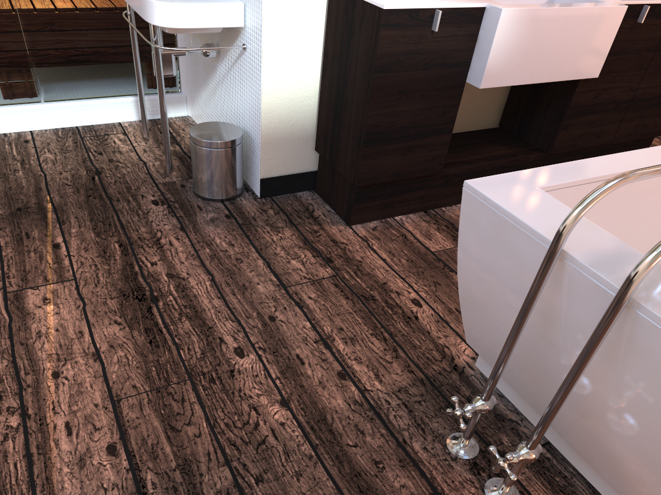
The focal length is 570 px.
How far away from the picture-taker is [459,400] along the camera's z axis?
1.65 meters

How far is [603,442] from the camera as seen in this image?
4.14ft

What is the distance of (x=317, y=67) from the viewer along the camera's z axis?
2239 mm

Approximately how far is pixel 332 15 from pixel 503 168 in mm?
1035

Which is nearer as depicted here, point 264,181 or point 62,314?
point 62,314

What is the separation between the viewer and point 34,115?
282 centimetres

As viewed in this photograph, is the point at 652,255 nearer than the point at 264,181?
Yes

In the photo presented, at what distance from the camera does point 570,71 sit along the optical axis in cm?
224

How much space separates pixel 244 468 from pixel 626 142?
100.0 inches

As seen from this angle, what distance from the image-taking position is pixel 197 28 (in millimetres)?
2096

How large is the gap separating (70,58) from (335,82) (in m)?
1.44

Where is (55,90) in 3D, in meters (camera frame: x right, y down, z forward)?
(-1.35, -0.89, 2.82)

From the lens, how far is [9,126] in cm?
279

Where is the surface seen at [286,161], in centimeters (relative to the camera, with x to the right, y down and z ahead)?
(-19, -47, 244)

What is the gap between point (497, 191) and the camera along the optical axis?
125 centimetres

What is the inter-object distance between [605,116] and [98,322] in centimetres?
235

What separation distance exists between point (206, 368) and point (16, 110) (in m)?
1.92

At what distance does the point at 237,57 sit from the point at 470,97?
43.5 inches

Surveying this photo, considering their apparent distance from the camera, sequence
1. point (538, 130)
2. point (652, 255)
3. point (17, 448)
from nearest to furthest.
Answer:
point (652, 255) → point (17, 448) → point (538, 130)

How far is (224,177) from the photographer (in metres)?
2.37

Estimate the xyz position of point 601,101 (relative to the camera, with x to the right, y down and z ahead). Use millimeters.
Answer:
(1221, -760, 2572)

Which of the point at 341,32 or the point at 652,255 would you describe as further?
the point at 341,32

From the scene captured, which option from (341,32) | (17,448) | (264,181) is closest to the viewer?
(17,448)
